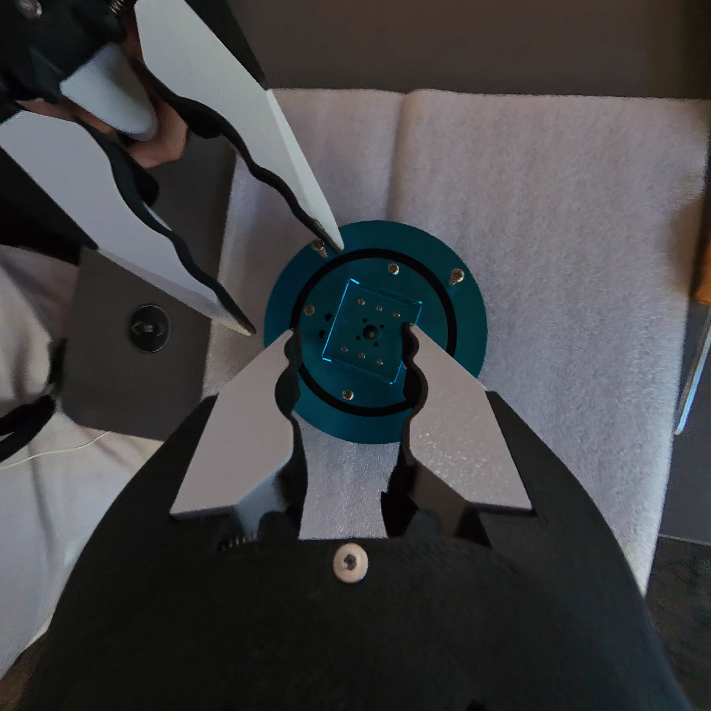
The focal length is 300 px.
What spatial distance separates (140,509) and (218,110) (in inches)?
5.19

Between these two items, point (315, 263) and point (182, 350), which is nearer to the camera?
point (315, 263)

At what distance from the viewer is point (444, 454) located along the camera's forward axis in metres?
0.07

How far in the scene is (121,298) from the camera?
213 mm

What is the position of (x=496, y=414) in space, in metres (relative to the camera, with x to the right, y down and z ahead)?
(0.040, 0.017, 0.085)

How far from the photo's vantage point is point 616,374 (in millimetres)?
170

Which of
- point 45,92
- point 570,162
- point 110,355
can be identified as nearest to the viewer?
point 45,92

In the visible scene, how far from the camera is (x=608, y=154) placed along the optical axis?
174 mm

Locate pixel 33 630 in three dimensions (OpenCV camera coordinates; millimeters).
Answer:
(-208, 178, 193)

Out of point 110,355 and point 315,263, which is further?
point 110,355

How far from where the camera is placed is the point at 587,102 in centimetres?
17.6

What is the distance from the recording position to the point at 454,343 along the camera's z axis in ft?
0.51

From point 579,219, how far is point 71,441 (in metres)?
0.36

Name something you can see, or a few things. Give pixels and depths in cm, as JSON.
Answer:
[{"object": "bracket", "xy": [369, 331], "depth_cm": 16.0}]

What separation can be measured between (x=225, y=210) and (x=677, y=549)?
1259 mm

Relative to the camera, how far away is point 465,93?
0.612 feet

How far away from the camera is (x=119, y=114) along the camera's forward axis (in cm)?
12.5
